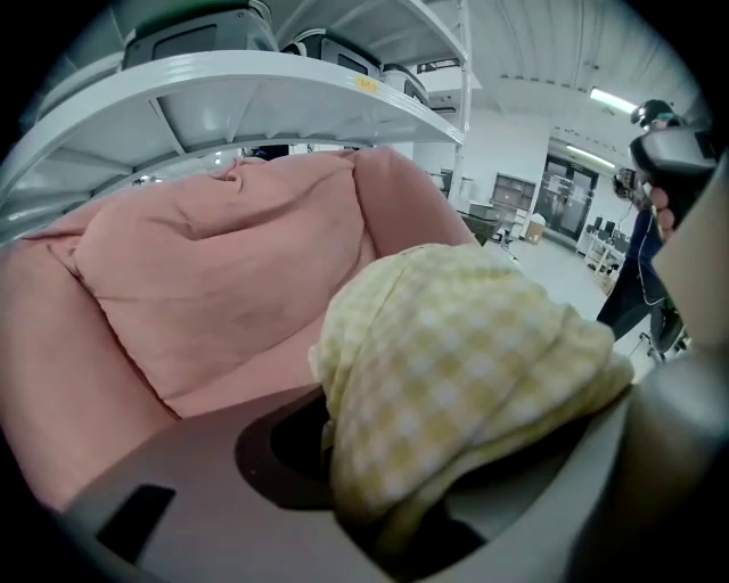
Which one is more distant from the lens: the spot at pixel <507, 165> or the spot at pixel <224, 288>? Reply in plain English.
For the spot at pixel <507, 165> versus the spot at pixel <224, 288>, the deeper object is the spot at pixel <507, 165>.
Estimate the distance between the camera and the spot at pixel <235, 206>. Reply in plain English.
The distance from the camera to the spot at pixel <235, 206> comes out to 0.122 m.
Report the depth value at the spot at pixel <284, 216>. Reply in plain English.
The image puts the spot at pixel <284, 216> at a depth of 0.161 m.
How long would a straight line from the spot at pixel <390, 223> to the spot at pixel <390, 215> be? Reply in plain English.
The spot at pixel <390, 223> and the spot at pixel <390, 215> are 0.013 m apart.
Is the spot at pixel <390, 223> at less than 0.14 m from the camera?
No
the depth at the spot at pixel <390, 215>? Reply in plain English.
The z-distance from the camera to the spot at pixel <390, 215> is 0.268 m.
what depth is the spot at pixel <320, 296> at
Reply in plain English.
The spot at pixel <320, 296> lies at roughly 0.192 m from the camera.
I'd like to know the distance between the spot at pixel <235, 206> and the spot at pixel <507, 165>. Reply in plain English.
Measured point to point, the spot at pixel <235, 206> and the spot at pixel <507, 165> are 4.576 m apart.
